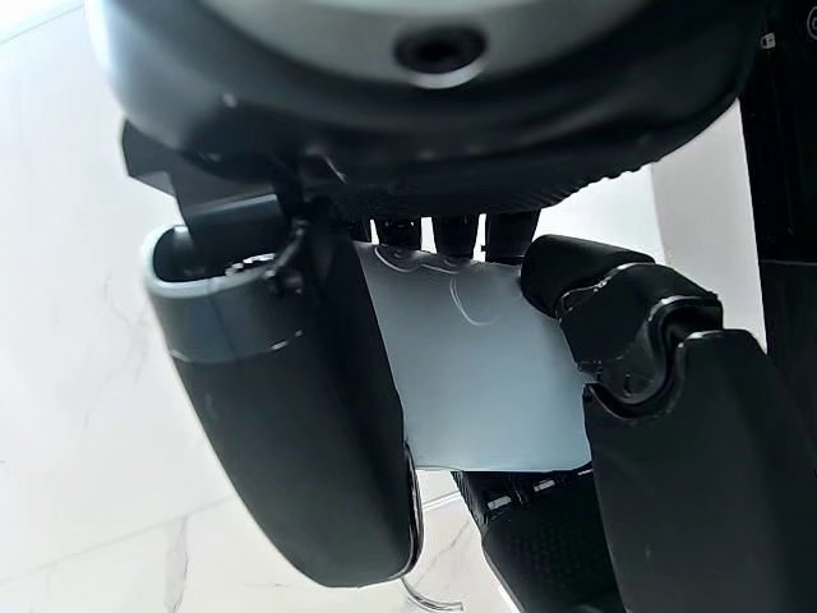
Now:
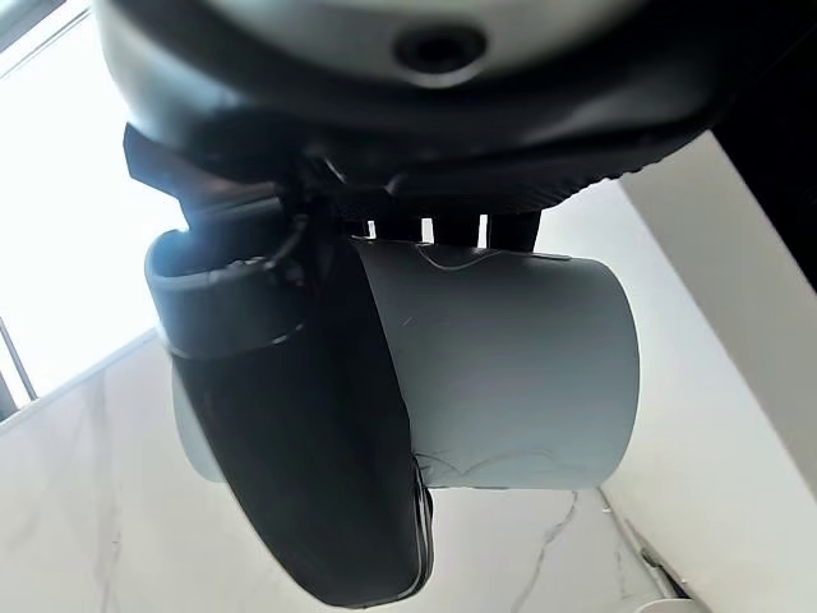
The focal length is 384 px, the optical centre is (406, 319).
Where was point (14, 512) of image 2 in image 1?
out of view
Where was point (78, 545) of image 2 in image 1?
out of view
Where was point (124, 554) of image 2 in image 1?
out of view
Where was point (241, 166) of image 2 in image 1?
on the gripper
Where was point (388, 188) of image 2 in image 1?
on the gripper
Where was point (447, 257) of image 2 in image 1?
moved
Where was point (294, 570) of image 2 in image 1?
on the gripper
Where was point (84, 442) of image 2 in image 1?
out of view
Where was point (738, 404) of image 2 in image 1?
hidden
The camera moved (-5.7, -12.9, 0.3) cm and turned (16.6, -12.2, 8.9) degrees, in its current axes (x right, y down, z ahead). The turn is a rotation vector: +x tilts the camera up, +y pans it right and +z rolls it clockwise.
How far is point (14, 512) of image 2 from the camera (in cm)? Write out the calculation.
Same point in image 1: out of view, so can't triangulate
Estimated depth ≈ 77.3 cm
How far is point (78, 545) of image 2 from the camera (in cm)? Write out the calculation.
Same point in image 1: out of view, so can't triangulate
Estimated depth ≈ 74.3 cm
